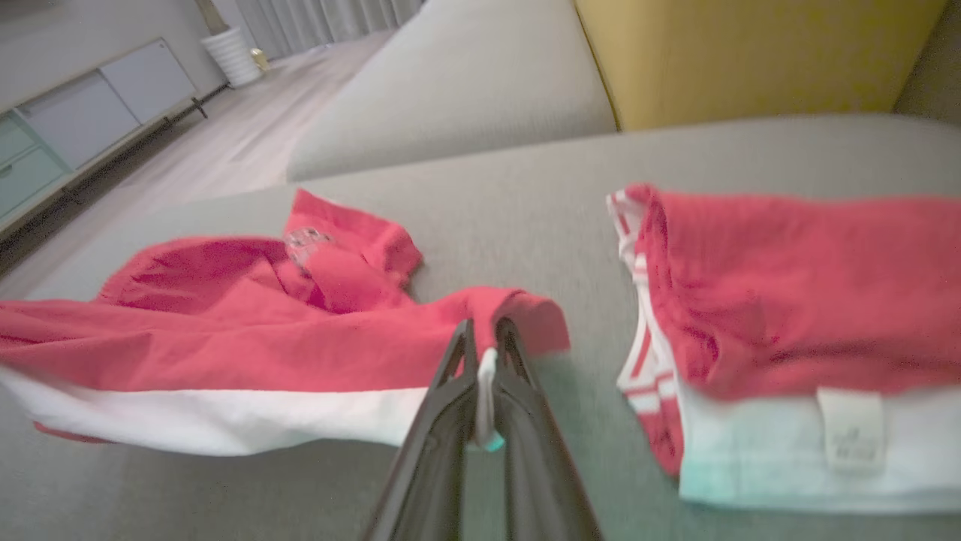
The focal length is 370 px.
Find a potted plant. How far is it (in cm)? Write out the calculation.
Pixel: (228, 49)
Opposite edges: (209, 51), (239, 30)
Apparent size = sqrt((239 - 209)**2 + (51 - 30)**2) = 37 px
Actual size ~ 28.5 cm
Distance = focal length * actual size / apparent size = 370 * 28.5 / 37 = 285.0 cm
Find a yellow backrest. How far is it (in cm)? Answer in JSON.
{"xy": [706, 61], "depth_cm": 40.3}
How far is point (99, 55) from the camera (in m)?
2.042
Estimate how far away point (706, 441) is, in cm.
14.7
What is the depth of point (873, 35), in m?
0.356
